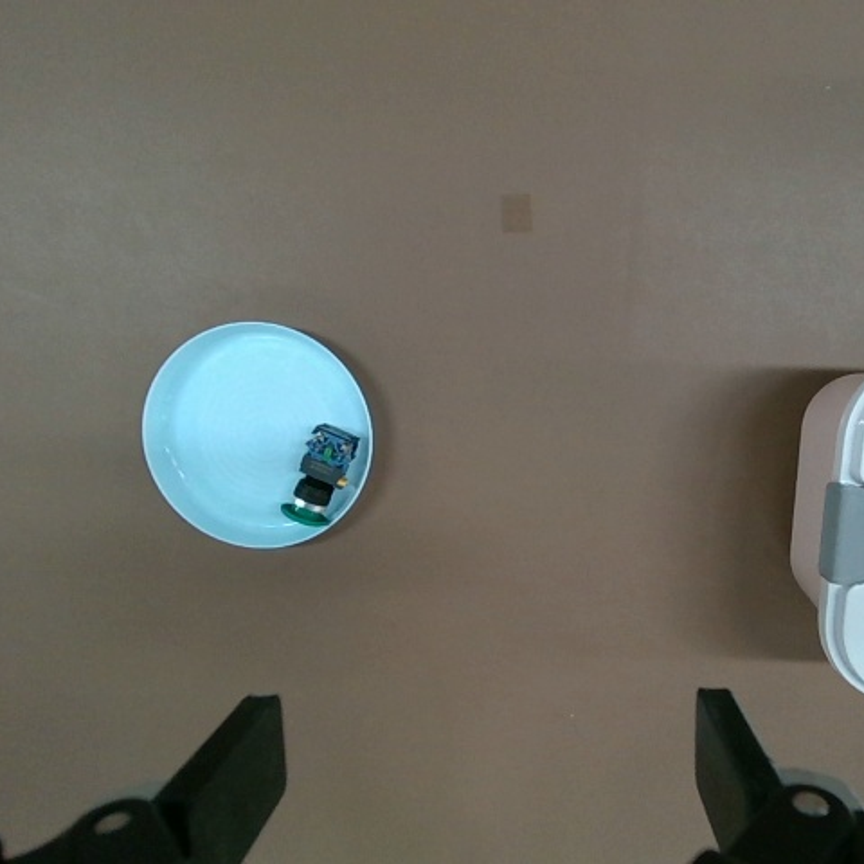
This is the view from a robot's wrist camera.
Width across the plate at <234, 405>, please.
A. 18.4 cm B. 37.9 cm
A.
